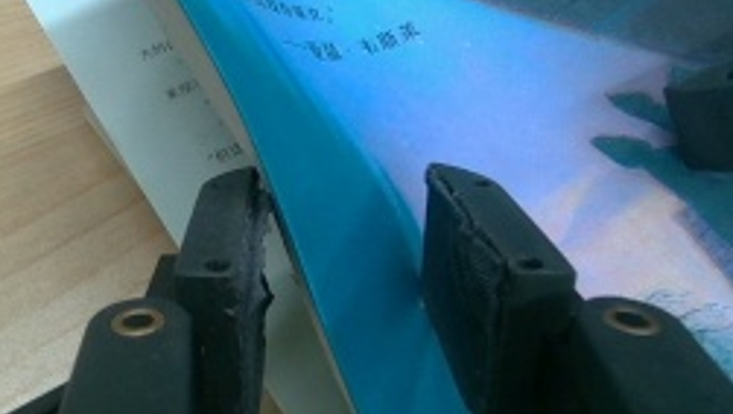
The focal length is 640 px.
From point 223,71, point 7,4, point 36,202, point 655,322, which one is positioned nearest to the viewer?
point 655,322

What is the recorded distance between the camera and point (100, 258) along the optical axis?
0.497ft

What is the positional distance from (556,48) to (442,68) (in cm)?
3.6

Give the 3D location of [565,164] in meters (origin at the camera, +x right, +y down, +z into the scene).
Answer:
(0.046, -0.010, 0.155)

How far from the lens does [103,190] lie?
0.16 meters

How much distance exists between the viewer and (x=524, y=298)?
7.5cm

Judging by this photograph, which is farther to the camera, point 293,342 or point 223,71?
point 293,342

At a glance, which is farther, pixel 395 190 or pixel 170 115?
pixel 170 115

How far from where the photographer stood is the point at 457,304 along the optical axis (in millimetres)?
90

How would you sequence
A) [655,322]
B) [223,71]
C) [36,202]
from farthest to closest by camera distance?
[36,202] → [223,71] → [655,322]

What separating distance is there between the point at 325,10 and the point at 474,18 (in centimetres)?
4.3

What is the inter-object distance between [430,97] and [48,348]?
0.10 metres

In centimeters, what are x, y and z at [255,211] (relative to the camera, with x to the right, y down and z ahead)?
(-1.7, 0.1, 9.4)

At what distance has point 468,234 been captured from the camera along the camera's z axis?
0.09 m

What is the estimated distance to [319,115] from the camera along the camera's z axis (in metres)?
0.11

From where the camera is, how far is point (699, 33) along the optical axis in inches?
6.67

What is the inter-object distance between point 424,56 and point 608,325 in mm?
90

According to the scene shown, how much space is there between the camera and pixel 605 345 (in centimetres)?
6.8

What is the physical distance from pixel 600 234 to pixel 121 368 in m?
0.12

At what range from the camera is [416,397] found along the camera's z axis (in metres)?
0.10

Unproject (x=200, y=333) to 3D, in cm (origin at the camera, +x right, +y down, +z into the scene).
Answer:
(-1.9, 1.5, 7.2)

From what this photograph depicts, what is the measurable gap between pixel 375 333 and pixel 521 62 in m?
0.09

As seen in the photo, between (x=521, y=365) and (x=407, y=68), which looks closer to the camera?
(x=521, y=365)
